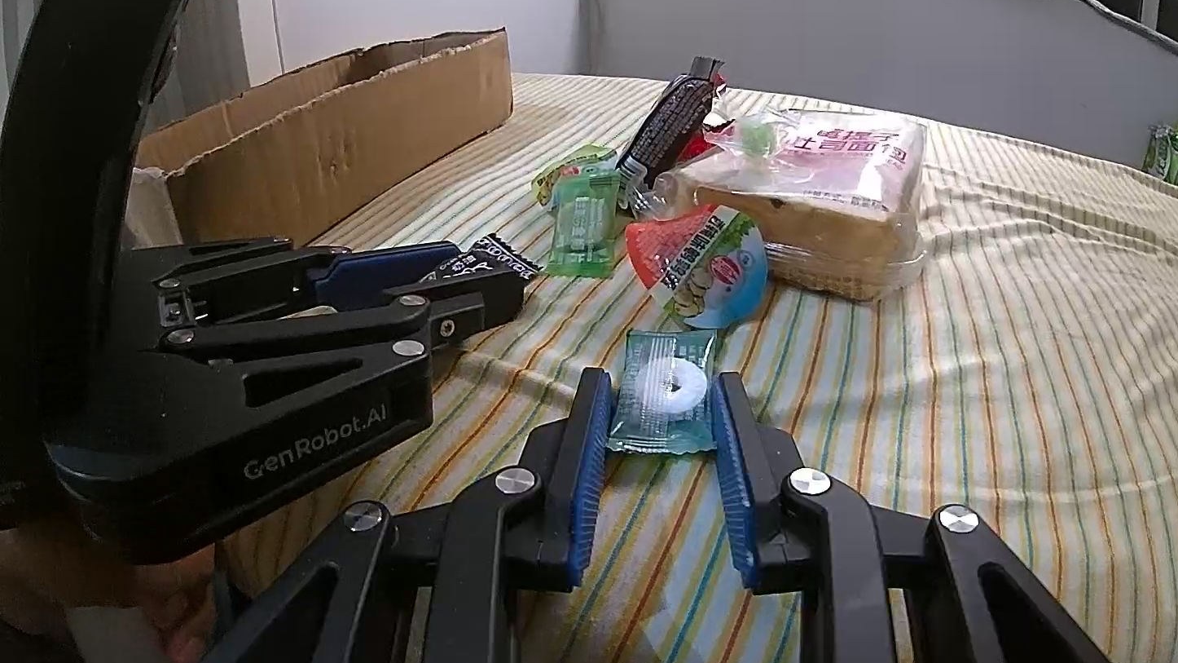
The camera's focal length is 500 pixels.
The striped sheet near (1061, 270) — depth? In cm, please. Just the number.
17.3

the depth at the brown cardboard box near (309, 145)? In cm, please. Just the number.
17.3

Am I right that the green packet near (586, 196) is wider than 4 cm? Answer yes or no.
no

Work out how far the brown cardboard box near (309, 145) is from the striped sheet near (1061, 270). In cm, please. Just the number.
33.5

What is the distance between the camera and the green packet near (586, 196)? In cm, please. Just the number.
18.8

